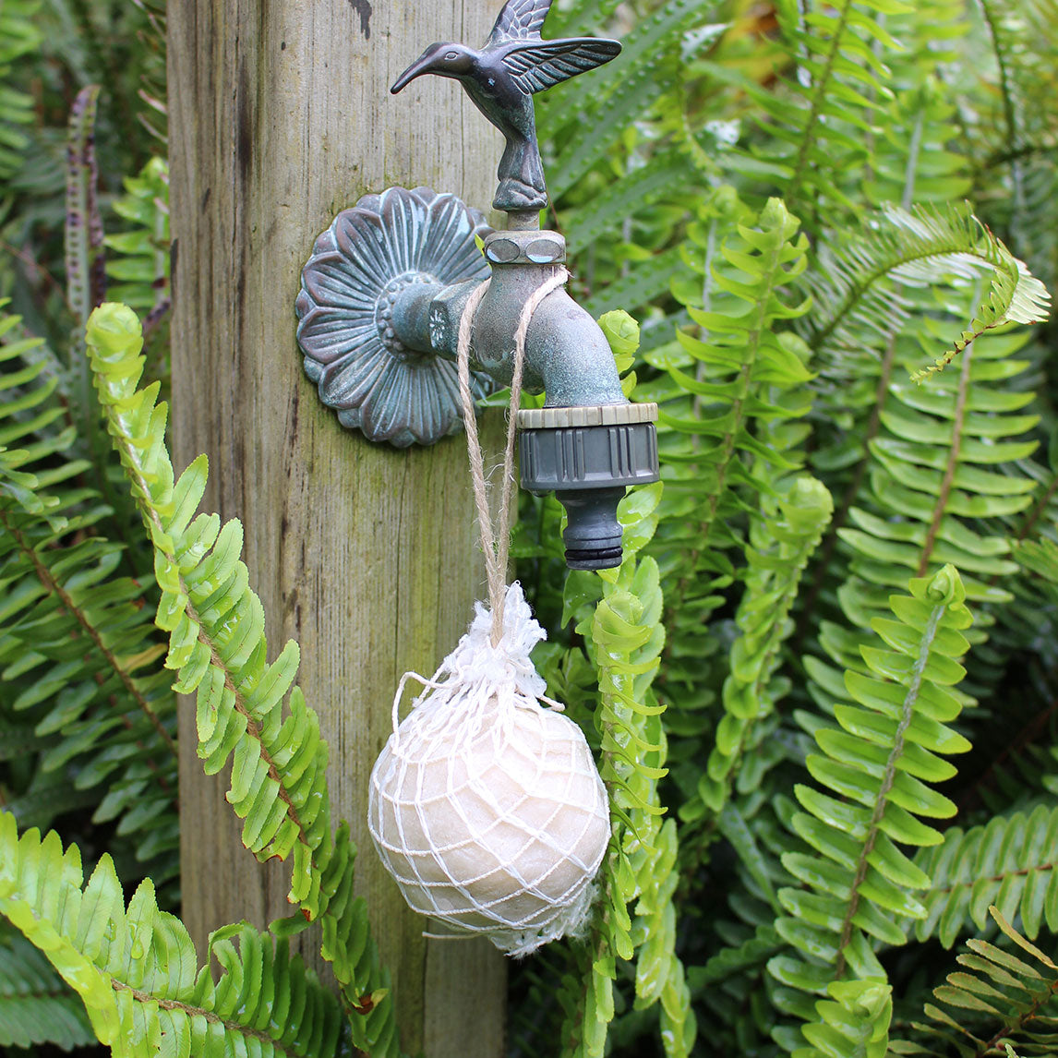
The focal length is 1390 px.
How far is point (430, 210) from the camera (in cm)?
42.6
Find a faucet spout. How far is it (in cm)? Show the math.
Position in the image: (558, 368)
Opposite edges: (485, 241), (621, 556)
Size in pixels = sqrt((621 - 485)^2 + (556 - 241)^2) = 343 px
Actual size ≈ 9.0 cm
Distance from the camera = focal length * actual size / size in pixels = 1390 * 9.0 / 343 = 36.5 cm
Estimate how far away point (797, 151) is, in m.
0.523
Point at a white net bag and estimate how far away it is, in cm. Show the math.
Position in the image: (492, 796)
Opposite edges: (476, 606), (508, 951)
Size in pixels = sqrt((508 - 476)^2 + (951 - 606)^2) = 346 px
Actual size ≈ 9.1 cm
Distance from the camera = focal length * actual size / size in pixels = 1390 * 9.1 / 346 = 36.6 cm
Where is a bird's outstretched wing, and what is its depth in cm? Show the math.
Position in the image: (557, 60)
Opposite edges: (509, 71), (620, 45)
Size in pixels = sqrt((620 - 509)^2 + (71 - 45)^2) = 114 px
Actual size ≈ 3.1 cm
Distance from the camera = focal length * actual size / size in pixels = 1390 * 3.1 / 114 = 37.8 cm
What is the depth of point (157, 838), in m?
0.511
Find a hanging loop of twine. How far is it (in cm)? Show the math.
Position in the image: (473, 447)
Opposite edges: (489, 282), (492, 643)
Size in pixels = sqrt((492 - 489)^2 + (643 - 282)^2) = 361 px
Actual size ≈ 9.8 cm
Distance from the camera = focal length * actual size / size in pixels = 1390 * 9.8 / 361 = 37.7 cm
